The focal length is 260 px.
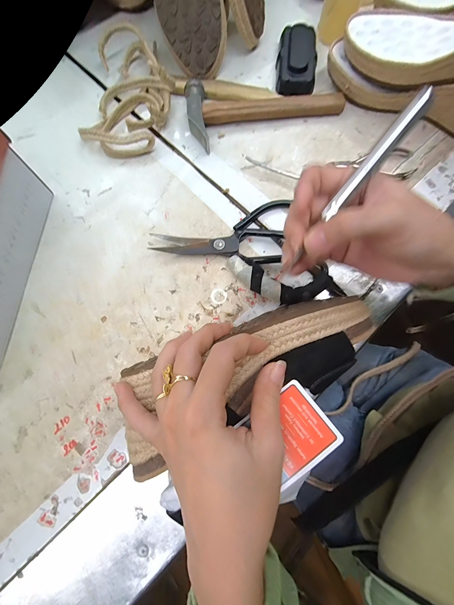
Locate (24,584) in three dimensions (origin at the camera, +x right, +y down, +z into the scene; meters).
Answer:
(-0.175, 0.245, 0.219)

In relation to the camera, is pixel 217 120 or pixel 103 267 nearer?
pixel 103 267

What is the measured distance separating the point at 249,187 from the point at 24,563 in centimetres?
42.2

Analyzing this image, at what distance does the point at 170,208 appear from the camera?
0.312 m

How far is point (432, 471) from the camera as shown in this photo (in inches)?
7.32

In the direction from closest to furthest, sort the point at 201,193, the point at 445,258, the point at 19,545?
the point at 445,258 < the point at 19,545 < the point at 201,193

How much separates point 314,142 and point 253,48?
7.24 inches

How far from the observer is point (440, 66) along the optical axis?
0.924 ft

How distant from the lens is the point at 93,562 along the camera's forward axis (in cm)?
22.7

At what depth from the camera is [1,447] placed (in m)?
0.237

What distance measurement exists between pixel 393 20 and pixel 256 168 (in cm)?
22.7

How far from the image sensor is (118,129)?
0.348m

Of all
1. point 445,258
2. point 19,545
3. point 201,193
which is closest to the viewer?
point 445,258

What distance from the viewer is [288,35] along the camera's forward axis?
0.361 meters

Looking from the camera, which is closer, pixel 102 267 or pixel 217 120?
pixel 102 267

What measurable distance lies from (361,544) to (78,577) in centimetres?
31.0

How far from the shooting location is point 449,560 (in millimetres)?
146

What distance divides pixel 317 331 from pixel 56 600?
32.2 centimetres

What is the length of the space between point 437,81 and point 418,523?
0.426 metres

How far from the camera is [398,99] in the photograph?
328 millimetres

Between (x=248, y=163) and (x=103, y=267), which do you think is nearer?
(x=103, y=267)

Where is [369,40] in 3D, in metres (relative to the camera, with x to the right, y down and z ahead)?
(0.168, -0.307, 0.314)

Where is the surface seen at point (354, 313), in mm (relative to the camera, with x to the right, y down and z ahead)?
(104, 9, 213)
